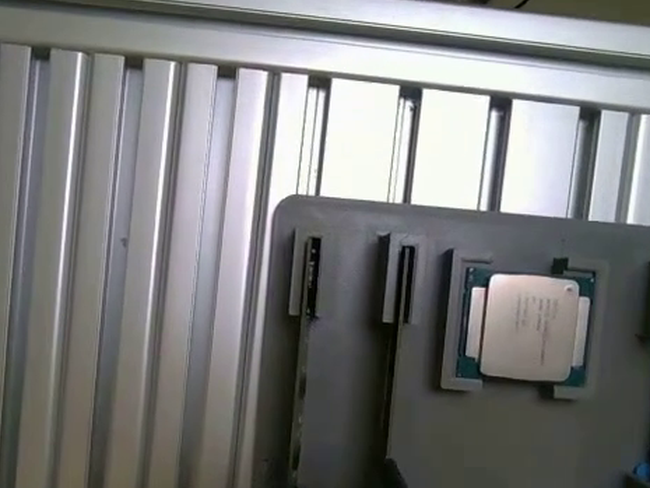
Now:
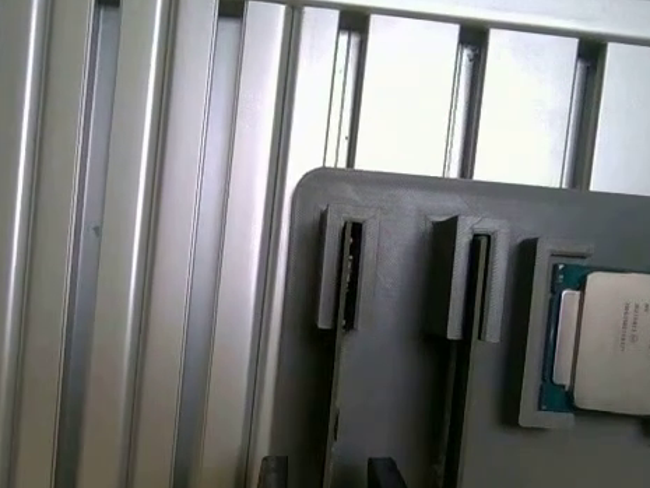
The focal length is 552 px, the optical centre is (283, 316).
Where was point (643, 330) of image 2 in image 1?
[532, 317]
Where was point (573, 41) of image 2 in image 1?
[486, 98]
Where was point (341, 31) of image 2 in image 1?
[311, 89]
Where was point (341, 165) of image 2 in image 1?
[310, 192]
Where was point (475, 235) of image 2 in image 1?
[403, 247]
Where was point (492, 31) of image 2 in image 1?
[425, 90]
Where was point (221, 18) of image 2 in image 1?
[219, 80]
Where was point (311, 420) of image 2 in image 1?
[287, 385]
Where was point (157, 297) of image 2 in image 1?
[170, 293]
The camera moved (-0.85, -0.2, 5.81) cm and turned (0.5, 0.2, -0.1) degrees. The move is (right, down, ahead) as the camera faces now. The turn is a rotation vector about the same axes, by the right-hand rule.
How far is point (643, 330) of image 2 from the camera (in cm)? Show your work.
In image 1: (532, 317)
Lens distortion: small
Corrected for the turn = (532, 317) rotated by (-0.5, -0.2, 0.1) degrees = (530, 322)
Disparity in x = 530 - 643 = -113 px
Pixels from centre = 530 - 283 = 247 px
Depth = (focal length × move right - pixels from centre × move ahead) / disparity = (552 × (-0.85) - 247 × 5.81) / (-113) = (-469.2 - 1435.07) / (-113) = -1904.27 / (-113) = 16.9 cm
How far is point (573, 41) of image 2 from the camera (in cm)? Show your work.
In image 1: (486, 98)
Lens distortion: small
Corrected for the turn = (486, 98) rotated by (-0.5, -0.2, 0.1) degrees = (484, 104)
Disparity in x = 484 - 573 = -89 px
Pixels from centre = 484 - 283 = 201 px
Depth = (focal length × move right - pixels from centre × move ahead) / disparity = (552 × (-0.85) - 201 × 5.81) / (-89) = (-469.2 - 1167.81) / (-89) = -1637.01 / (-89) = 18.4 cm
